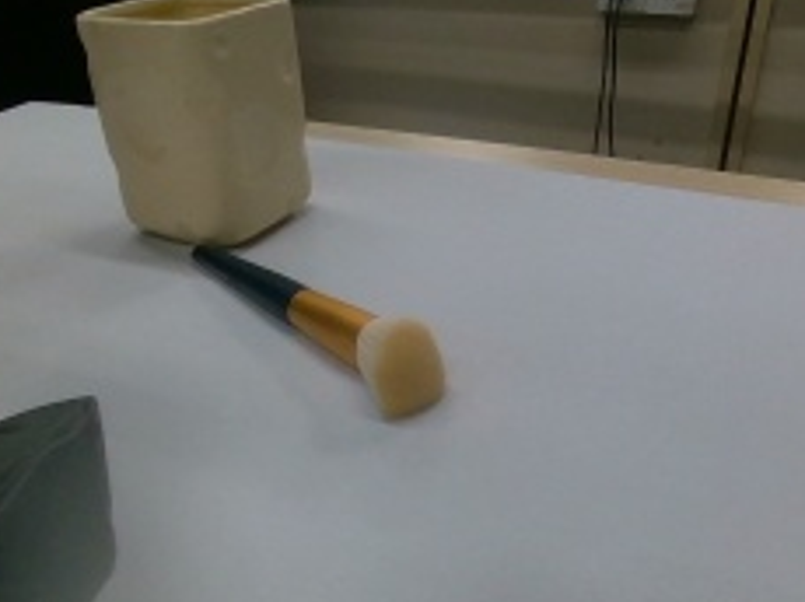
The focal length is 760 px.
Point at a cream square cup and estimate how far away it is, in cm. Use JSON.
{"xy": [190, 50], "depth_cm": 32.6}
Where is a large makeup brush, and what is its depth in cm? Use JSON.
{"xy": [379, 344], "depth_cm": 26.1}
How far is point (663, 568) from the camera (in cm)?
20.4
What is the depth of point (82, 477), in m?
0.080
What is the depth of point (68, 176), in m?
0.496
